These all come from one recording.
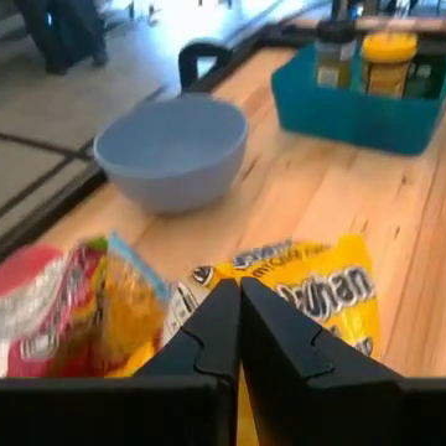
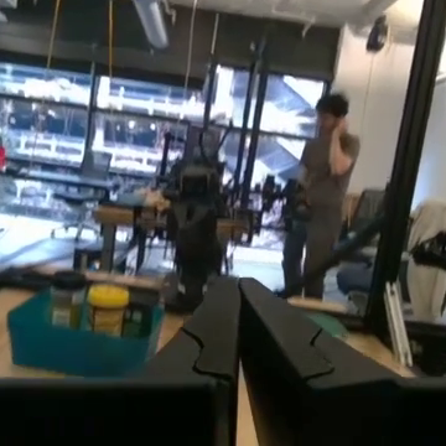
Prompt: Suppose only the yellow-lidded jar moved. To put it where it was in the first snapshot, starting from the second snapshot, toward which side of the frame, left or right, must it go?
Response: Right.

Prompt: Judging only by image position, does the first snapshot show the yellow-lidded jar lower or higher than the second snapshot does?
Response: Higher.

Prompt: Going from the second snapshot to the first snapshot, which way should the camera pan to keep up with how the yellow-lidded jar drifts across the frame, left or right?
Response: Right.

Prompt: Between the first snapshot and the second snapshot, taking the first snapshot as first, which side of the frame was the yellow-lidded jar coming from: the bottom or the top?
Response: The top.

